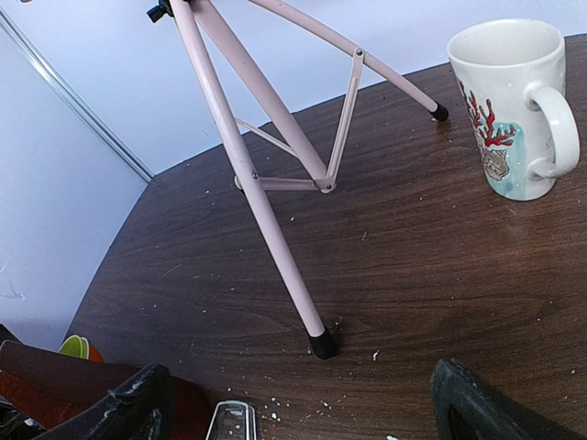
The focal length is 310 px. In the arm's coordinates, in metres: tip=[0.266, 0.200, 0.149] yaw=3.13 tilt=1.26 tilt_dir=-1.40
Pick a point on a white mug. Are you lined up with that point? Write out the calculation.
White mug: at (526, 147)
Going straight down, the gripper lands at: (406, 421)
Gap right in the image ≈ 0.152 m
Gap up in the image ≈ 0.140 m
Image right, in the arm's axes = (cos(yaw), sin(yaw)) = (cos(3.13), sin(3.13)) = (-1.000, 0.012)
Image up, in the arm's axes = (-sin(yaw), cos(yaw)) = (-0.012, -1.000)
Move = gap right · image right + gap up · image up = 0.152 · (-1.000, 0.012) + 0.140 · (-0.012, -1.000) = (-0.154, -0.138) m
New position = tip + move = (0.266, 0.200) + (-0.154, -0.138) = (0.112, 0.062) m
Length of the move = √((-0.154)² + (-0.138)²) = 0.207 m
Lined up (within 0.02 m)? 0.207 ≥ 0.02, so no
